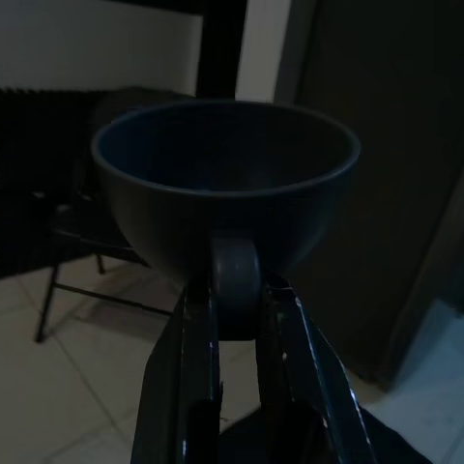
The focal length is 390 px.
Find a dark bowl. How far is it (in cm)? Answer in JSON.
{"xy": [196, 169], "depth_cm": 17.9}
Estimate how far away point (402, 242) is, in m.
0.87
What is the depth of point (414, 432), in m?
0.94
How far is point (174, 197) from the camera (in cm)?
9.6
